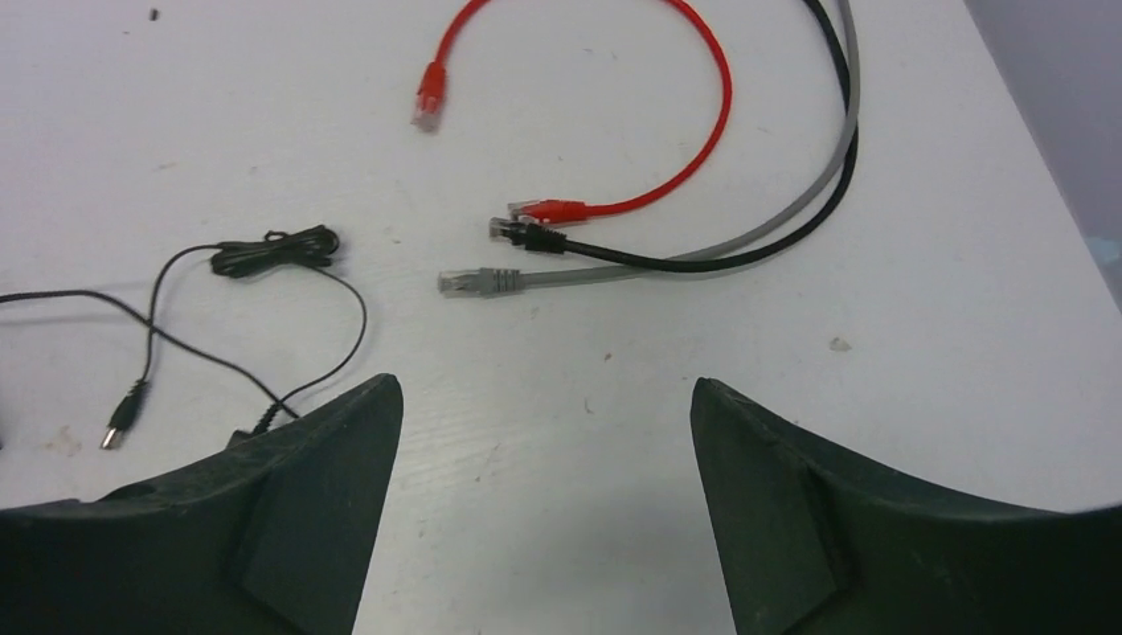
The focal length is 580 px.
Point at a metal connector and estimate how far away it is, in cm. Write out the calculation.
Position in the image: (488, 283)
Edge pixels: (438, 283), (523, 283)
Span in the image = 523 - 438 = 85 px
Physical span: about 4.5 cm
Distance = focal length * physical span / span in the image = 580 * 4.5 / 85 = 30.7 cm
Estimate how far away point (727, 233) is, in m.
0.333
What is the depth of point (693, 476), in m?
0.293
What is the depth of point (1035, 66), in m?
0.396
